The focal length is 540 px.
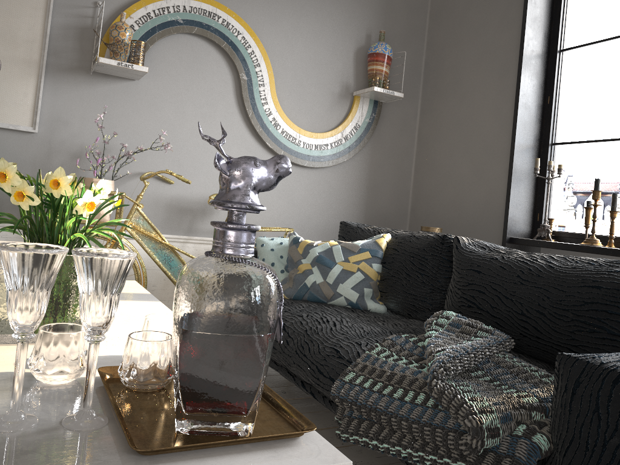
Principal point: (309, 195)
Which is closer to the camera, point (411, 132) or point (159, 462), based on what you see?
point (159, 462)

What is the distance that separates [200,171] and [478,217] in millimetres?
1818

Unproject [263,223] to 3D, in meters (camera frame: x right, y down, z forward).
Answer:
(-0.31, 0.18, 3.54)

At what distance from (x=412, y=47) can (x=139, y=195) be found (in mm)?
2364

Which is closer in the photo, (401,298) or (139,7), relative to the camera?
(401,298)

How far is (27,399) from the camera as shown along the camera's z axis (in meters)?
0.76

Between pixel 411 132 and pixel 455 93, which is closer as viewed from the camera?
pixel 455 93

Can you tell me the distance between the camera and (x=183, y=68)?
3.27 m

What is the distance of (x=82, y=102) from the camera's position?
3.00m

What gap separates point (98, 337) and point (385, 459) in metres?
1.44

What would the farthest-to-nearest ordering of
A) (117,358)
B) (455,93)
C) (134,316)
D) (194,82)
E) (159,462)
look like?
(455,93), (194,82), (134,316), (117,358), (159,462)

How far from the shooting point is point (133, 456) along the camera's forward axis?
628 mm

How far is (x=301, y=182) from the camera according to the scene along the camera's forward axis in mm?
3674

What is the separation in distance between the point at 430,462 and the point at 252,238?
81 centimetres

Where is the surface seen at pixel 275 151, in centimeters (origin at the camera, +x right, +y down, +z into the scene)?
(-23, -30, 354)

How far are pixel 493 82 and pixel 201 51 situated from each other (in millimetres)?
1892

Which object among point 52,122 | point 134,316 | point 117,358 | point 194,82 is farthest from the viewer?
point 194,82

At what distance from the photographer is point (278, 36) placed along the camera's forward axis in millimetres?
3568

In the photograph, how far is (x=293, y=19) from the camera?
362cm

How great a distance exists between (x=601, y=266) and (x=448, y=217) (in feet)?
6.81

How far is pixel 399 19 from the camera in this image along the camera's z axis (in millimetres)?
4047

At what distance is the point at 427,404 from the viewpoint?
4.37ft

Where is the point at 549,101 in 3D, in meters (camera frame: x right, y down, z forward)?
(1.50, -0.59, 3.35)
